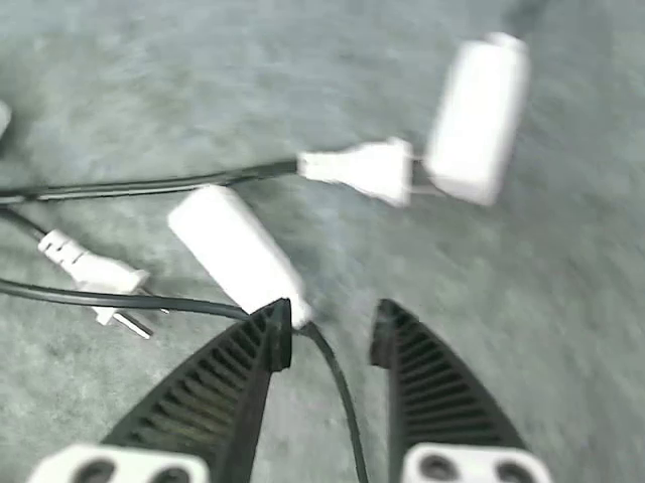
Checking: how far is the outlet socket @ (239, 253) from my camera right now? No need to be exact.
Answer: Roughly 17 centimetres.
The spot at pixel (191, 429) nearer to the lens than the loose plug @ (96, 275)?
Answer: Yes
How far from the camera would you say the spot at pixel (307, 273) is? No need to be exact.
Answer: Close to 19 centimetres.
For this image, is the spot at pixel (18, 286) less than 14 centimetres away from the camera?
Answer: No
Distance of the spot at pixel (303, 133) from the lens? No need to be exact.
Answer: 18 centimetres from the camera.
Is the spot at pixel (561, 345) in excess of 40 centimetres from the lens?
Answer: No
